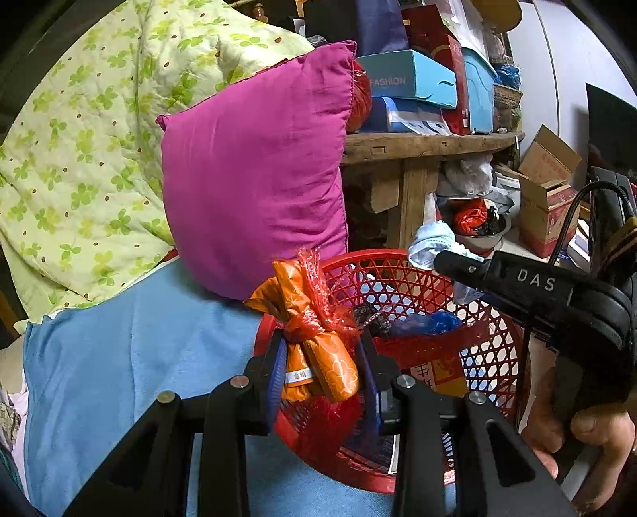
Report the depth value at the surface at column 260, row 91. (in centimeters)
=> around 21.7 cm
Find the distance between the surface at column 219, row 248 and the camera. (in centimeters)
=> around 31.9 cm
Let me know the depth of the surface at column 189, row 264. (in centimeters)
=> around 40.9 cm
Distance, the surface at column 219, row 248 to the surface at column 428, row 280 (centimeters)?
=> around 27.6 cm
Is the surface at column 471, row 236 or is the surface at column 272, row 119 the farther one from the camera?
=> the surface at column 471, row 236
